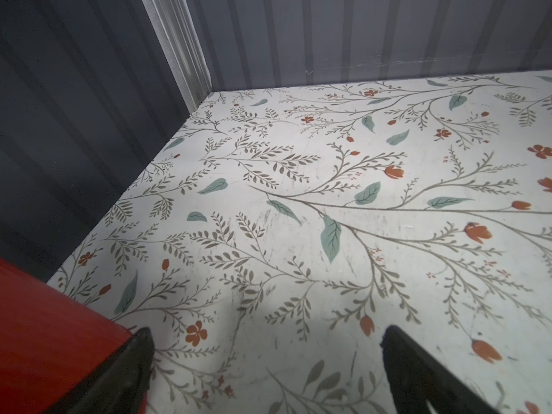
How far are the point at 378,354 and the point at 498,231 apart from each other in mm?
118

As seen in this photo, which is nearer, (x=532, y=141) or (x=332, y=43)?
(x=532, y=141)

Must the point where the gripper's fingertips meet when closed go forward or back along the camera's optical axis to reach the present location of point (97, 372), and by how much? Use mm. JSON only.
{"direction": "back", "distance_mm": 27}

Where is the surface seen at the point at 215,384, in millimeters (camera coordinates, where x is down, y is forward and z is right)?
(95, 132, -35)

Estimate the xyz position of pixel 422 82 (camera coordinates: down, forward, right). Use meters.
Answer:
(-0.149, 0.305, 0.187)

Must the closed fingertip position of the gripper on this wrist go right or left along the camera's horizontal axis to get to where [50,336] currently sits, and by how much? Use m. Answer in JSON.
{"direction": "left", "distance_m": 0.089}

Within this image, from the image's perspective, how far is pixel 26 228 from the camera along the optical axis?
0.223m

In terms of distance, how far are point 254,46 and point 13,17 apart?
0.285 m

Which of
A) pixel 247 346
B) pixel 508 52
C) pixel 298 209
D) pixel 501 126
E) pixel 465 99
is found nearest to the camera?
pixel 247 346

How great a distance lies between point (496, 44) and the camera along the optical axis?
12.22 inches

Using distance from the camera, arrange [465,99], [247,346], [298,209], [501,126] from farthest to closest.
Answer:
[465,99], [501,126], [298,209], [247,346]

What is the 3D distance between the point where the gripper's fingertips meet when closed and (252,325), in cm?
6.0

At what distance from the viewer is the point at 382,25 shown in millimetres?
324

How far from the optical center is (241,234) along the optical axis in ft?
0.647

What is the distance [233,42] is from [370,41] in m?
0.215

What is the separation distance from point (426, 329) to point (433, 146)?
165 millimetres

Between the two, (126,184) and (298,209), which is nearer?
(298,209)

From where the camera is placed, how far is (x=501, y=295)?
0.459 feet

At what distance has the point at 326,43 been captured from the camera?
1.167 feet

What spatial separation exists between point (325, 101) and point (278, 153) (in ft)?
0.375

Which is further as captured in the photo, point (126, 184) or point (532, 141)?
point (126, 184)

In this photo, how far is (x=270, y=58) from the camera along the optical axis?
1.279 ft

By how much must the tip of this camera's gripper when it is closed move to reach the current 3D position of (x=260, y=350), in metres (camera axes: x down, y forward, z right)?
(0.030, 0.046, -0.005)

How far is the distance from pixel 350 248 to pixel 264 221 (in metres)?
0.074

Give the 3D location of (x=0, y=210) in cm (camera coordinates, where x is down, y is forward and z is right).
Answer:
(0.3, 20.5, -25.5)

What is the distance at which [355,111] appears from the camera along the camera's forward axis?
0.288 meters

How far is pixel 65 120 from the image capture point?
24.9cm
